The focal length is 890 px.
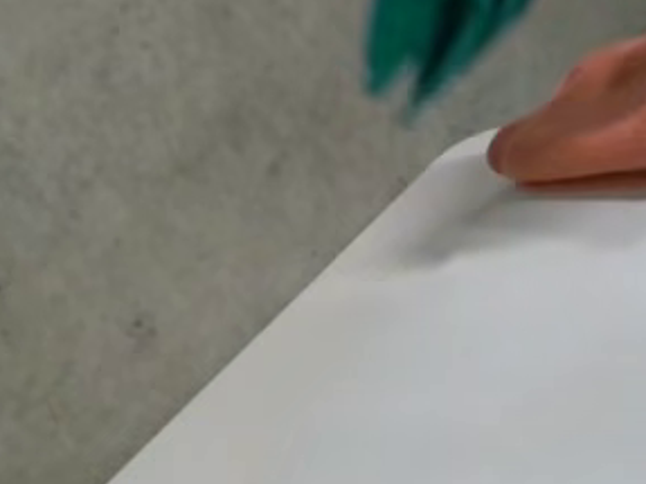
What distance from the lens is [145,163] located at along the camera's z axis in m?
0.739

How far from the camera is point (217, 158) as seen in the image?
0.786 meters

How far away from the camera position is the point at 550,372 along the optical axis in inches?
18.95

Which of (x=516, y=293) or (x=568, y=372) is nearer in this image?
(x=568, y=372)

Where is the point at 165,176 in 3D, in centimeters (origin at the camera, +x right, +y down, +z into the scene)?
(-13.3, -5.6, 74.9)

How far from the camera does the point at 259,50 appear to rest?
83.3 cm

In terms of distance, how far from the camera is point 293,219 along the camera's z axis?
2.741 feet

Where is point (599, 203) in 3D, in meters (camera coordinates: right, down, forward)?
(0.199, -0.028, 0.632)

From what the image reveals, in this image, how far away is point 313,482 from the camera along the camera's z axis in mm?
515

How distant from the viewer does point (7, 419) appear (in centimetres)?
64.3

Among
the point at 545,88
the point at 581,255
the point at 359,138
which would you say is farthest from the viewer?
the point at 545,88

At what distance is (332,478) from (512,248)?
0.754 feet

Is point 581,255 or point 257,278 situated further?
point 257,278

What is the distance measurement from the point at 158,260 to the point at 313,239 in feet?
0.554

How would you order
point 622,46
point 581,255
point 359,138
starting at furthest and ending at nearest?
point 359,138 → point 622,46 → point 581,255

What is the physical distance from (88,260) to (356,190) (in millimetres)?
299

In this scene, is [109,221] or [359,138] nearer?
[109,221]

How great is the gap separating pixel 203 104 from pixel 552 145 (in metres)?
0.310

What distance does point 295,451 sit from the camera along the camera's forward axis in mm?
559

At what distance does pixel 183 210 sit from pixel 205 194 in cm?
2.8

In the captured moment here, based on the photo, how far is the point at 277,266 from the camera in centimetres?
81.7

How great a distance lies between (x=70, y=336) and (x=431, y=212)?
0.337m

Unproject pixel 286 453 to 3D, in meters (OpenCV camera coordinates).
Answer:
(-0.022, 0.131, 0.562)
